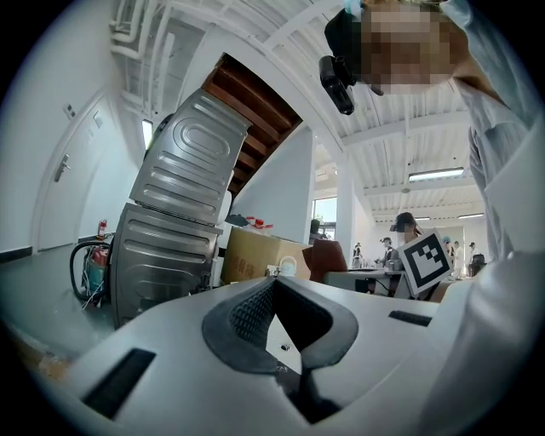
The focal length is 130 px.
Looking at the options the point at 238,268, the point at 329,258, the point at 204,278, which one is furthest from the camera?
the point at 238,268

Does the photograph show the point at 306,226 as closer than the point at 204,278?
No

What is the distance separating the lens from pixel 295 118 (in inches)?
63.05

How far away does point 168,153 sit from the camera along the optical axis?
515 mm

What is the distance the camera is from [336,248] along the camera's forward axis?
0.211 meters

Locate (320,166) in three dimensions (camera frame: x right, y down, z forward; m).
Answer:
(1.229, -1.299, 3.145)

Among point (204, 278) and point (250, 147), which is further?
point (250, 147)

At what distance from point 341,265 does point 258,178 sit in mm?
2109

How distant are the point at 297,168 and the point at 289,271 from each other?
129.6cm

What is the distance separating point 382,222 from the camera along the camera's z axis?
4.072 m

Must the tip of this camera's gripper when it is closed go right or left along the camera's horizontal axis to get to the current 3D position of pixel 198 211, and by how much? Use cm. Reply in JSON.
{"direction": "left", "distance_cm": 41.1}

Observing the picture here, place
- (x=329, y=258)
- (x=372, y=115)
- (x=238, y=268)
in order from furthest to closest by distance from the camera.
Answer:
1. (x=372, y=115)
2. (x=238, y=268)
3. (x=329, y=258)

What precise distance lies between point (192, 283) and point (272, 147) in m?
1.933

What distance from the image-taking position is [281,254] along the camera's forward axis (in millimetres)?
674

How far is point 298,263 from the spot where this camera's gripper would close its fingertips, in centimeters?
73.2

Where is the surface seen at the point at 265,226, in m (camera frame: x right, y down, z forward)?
(-0.063, 0.076, 0.949)

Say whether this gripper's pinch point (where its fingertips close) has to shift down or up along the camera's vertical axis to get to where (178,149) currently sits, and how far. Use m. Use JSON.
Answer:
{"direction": "up", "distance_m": 0.410}

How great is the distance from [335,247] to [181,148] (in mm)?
820

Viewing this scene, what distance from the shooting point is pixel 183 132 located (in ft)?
1.832

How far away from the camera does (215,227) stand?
0.703m

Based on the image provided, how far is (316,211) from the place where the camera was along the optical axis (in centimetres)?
443.5

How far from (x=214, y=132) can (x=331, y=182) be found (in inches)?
142.57

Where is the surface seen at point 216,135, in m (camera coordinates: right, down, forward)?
(-0.361, -0.508, 0.699)

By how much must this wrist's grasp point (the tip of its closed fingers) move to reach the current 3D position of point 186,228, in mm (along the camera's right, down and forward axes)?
(-454, 13, 477)

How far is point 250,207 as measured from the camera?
2.051 metres

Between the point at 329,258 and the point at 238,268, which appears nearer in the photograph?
the point at 329,258

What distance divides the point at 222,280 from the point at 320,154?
304.8cm
